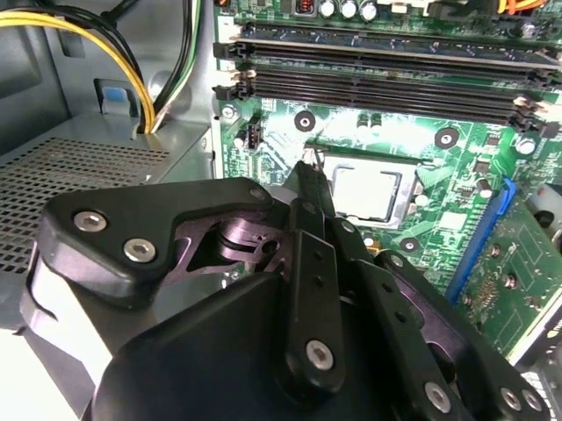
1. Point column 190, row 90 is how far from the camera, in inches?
8.0
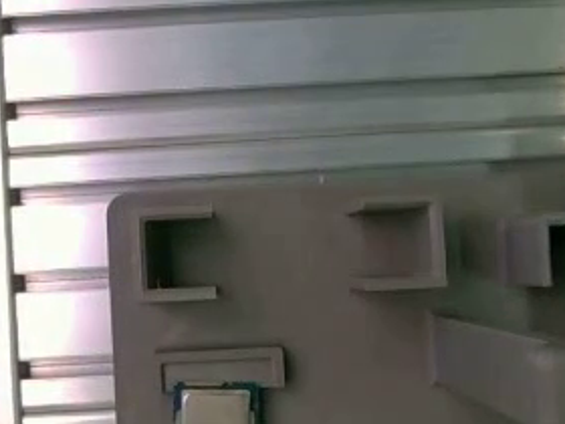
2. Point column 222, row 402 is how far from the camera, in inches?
13.5
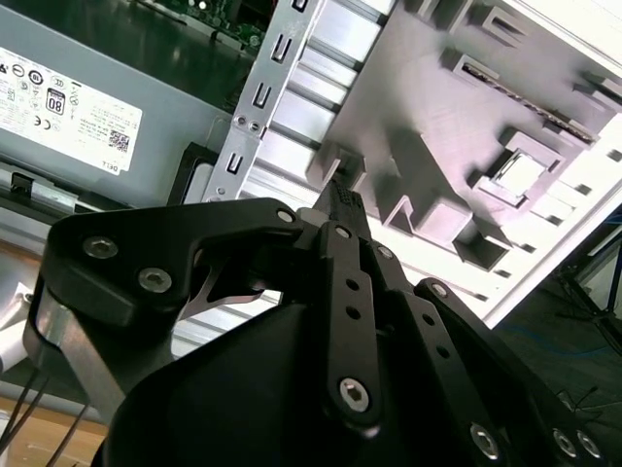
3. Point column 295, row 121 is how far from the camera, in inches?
14.0
